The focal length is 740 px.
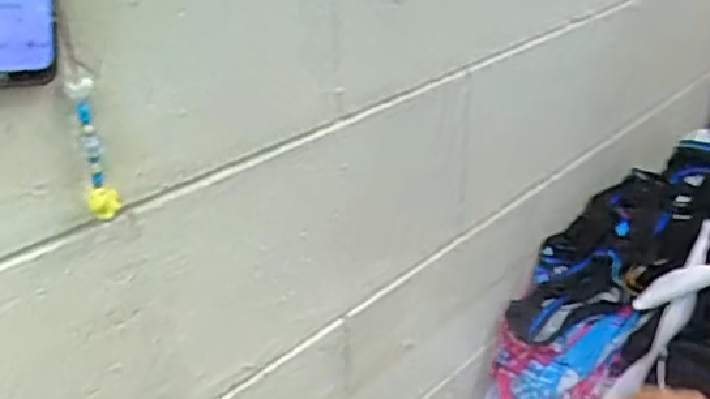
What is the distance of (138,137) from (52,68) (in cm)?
8.4

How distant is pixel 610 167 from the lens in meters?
1.08

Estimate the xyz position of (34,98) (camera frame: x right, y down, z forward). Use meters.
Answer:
(-0.187, -0.059, 0.433)

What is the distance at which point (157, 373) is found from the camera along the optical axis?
0.58m

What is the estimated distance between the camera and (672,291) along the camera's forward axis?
2.822 ft

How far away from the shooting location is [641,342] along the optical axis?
2.924 feet

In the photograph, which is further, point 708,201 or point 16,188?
point 708,201

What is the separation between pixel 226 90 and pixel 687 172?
755 mm

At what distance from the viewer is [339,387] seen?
2.587 ft

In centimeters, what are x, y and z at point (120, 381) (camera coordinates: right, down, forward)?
(-17.6, 13.7, 55.8)

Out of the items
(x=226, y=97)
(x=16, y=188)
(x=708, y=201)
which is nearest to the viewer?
(x=16, y=188)

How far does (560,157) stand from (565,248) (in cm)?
12.9

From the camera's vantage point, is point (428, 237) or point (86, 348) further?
point (428, 237)

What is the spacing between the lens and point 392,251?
91.3 cm

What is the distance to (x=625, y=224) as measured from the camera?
1015 millimetres

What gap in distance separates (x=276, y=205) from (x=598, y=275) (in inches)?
21.47

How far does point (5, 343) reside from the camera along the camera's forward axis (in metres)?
0.48

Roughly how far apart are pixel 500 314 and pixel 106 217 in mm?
674

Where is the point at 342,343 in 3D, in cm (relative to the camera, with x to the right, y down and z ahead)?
(-1.3, 14.8, 76.4)

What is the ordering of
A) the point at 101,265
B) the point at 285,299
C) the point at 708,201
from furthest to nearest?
the point at 708,201, the point at 285,299, the point at 101,265

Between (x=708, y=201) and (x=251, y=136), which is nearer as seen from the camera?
(x=251, y=136)

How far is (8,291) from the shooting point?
1.526 ft

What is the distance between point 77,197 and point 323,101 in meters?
0.22
